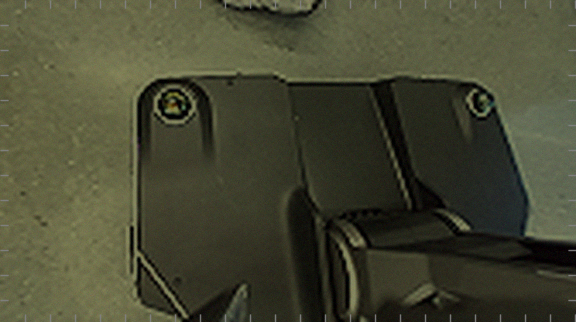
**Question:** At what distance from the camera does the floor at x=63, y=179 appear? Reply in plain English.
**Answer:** 650 mm from the camera.

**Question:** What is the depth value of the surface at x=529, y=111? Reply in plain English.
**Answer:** That's 1050 mm.

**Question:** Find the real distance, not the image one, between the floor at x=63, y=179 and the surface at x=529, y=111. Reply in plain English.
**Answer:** Just about 1361 mm.

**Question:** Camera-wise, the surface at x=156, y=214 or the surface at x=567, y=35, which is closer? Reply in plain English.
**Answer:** Looks like the surface at x=156, y=214.

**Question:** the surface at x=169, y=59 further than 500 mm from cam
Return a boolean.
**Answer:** true

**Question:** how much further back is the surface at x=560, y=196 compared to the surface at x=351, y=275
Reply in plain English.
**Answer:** About 673 mm.

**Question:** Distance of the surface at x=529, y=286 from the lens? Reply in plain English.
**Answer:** Somewhere near 206 mm.

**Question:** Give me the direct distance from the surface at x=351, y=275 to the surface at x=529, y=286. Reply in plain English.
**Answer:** Approximately 177 mm.

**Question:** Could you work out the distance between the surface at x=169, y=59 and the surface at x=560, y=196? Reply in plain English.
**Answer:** It comes to 1266 mm.

